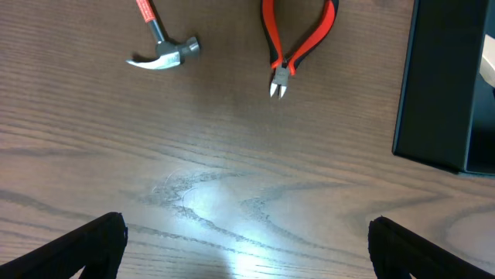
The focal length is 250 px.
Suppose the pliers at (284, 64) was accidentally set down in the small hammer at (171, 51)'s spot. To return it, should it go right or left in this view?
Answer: right
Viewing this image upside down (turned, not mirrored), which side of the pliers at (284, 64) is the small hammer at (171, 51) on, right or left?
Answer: right
